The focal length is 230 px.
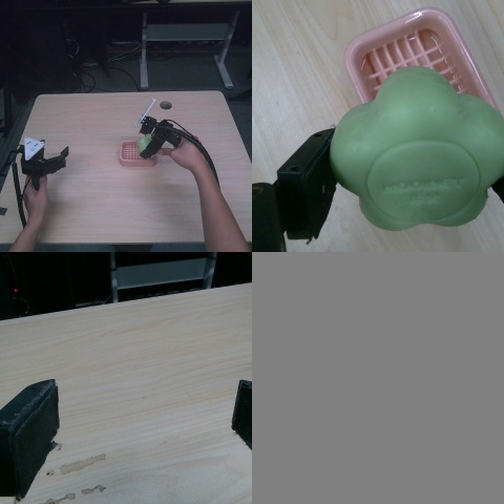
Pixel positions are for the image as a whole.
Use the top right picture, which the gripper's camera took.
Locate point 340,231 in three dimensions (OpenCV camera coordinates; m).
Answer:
(-0.029, 0.084, 0.183)

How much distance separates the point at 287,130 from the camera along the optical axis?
189 millimetres

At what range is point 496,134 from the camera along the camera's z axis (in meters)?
0.070

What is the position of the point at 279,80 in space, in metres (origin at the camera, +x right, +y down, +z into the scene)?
(-0.081, -0.038, 0.193)

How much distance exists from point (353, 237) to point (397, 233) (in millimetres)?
35

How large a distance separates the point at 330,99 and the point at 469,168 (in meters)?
0.143

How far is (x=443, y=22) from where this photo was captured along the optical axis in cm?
15.7

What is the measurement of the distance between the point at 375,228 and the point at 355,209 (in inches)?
0.86

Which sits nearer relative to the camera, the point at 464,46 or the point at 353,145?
the point at 353,145

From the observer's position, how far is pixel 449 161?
67mm

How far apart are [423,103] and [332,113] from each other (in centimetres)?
13.5

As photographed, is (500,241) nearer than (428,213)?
No

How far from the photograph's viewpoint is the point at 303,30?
0.195 metres

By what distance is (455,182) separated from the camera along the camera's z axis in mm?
71

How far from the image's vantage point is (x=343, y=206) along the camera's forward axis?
18.4cm

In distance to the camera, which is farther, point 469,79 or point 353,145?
point 469,79

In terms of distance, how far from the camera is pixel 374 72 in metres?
0.170
